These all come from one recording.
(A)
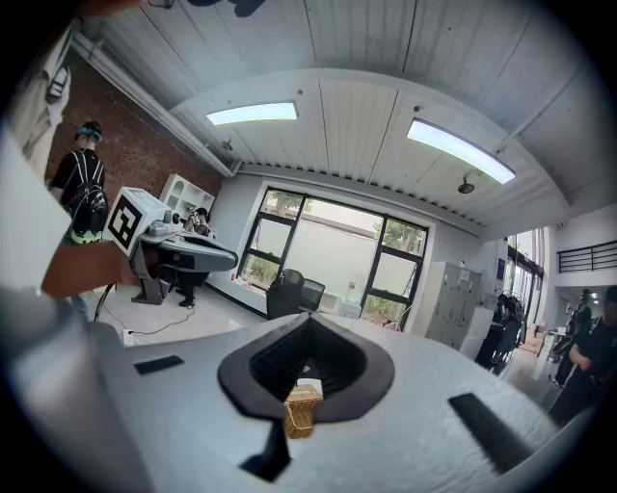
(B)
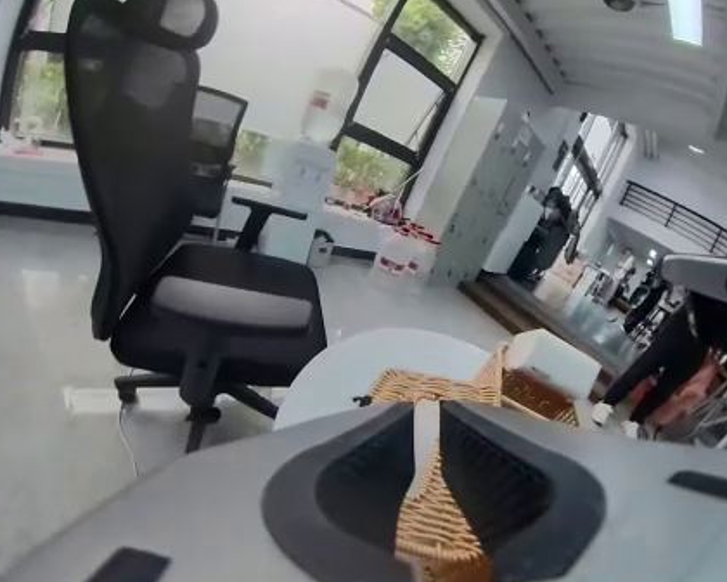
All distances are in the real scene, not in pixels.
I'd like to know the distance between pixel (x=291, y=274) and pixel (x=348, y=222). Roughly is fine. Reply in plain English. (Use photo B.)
I get 5 ft.
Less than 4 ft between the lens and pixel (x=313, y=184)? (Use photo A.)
no
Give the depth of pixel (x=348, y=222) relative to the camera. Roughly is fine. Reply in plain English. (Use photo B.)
It's roughly 7 ft from the lens.
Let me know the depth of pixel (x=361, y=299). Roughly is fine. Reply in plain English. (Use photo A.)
The camera is 8 ft from pixel (x=361, y=299).
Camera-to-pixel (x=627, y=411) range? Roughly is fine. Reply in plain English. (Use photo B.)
I'd estimate 5 ft.
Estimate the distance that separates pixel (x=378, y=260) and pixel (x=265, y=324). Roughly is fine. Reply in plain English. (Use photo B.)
They're about 6 ft apart.
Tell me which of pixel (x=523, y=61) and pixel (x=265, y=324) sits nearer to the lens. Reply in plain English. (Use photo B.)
pixel (x=265, y=324)
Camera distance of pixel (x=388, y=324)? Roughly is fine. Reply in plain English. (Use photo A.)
About 7 ft from the camera.
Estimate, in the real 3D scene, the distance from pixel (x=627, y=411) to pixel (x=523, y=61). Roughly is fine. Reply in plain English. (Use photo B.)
12 ft
